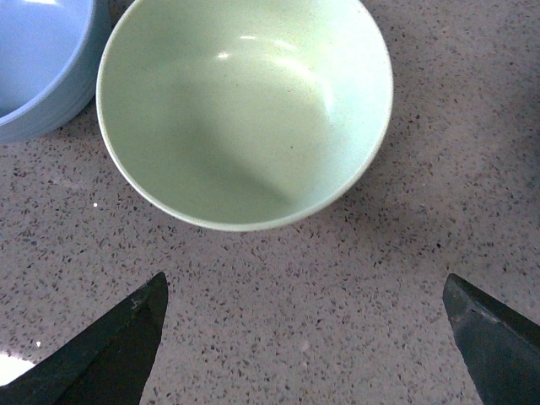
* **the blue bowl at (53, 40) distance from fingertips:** 23.3 cm
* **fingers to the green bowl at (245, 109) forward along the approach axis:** 13.1 cm
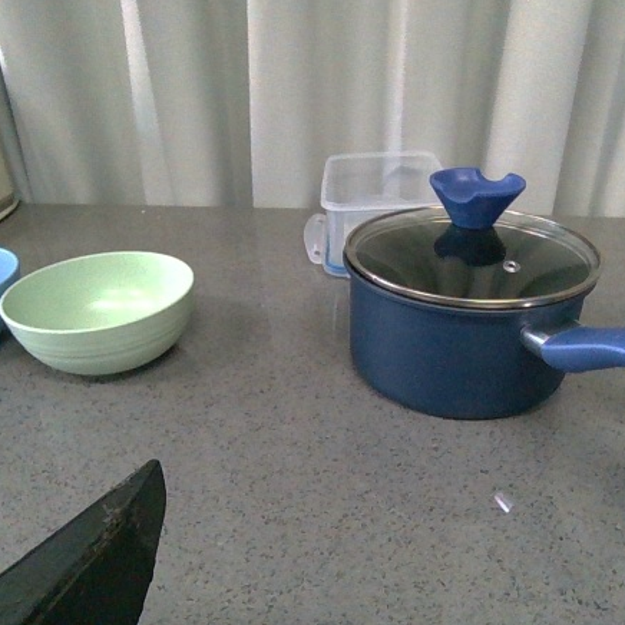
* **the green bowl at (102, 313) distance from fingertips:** 43.4 cm
